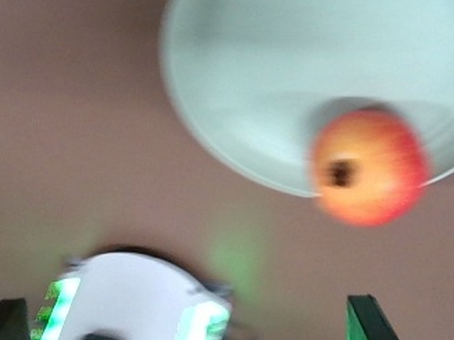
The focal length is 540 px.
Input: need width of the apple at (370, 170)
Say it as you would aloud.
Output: Sixty-nine millimetres
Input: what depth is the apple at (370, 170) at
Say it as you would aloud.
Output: Three hundred twenty-five millimetres
